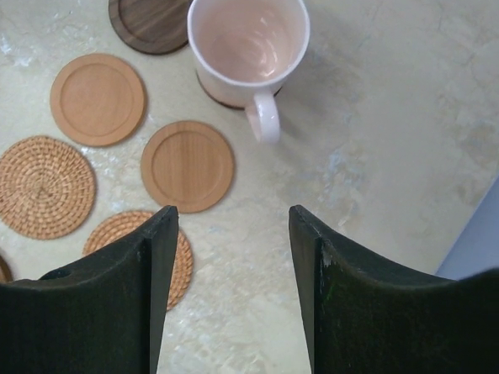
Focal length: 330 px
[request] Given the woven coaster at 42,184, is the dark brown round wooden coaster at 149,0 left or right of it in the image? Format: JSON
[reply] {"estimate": "right"}
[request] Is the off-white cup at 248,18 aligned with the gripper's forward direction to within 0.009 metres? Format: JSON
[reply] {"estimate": false}
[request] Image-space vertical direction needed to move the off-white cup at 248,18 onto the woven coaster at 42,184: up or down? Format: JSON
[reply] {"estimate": "down"}
